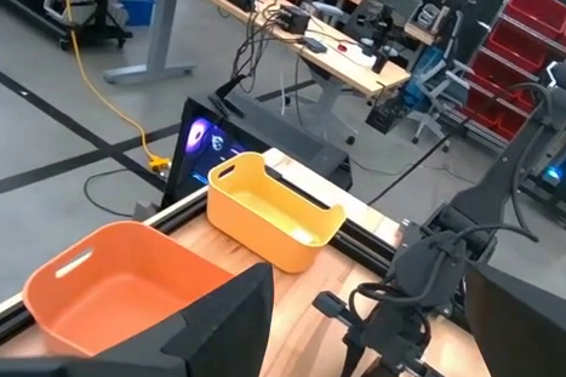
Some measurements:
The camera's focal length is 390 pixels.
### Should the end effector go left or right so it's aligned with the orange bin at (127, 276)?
Relative to the gripper, the orange bin at (127, 276) is on the left.

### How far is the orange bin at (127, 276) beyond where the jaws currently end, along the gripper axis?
The orange bin at (127, 276) lies ahead of the gripper tips, along the gripper axis, by 0.316 meters.

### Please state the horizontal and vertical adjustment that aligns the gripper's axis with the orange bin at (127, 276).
The in-plane displacement from the gripper axis to the orange bin at (127, 276) amounts to 0.261 meters to the left and 0.174 meters down.

